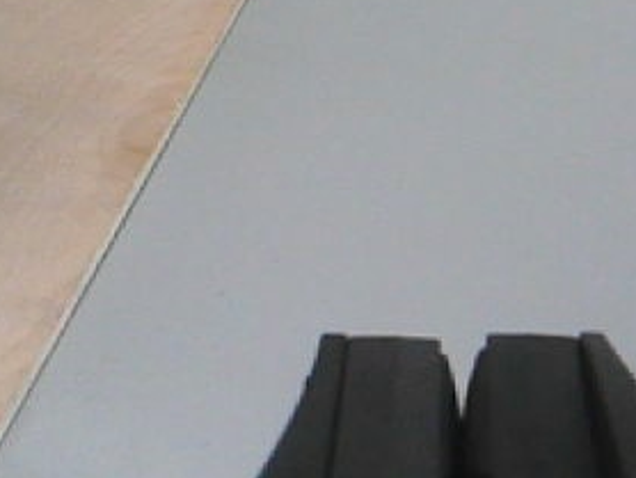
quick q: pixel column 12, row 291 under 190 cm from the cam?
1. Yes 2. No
1.
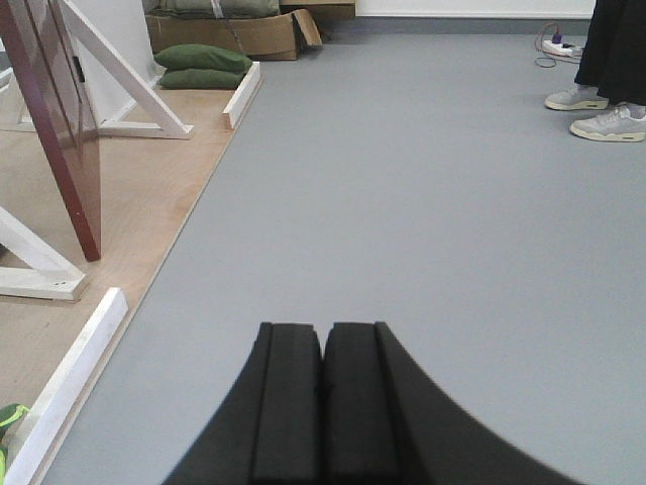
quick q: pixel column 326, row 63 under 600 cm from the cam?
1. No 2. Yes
2.
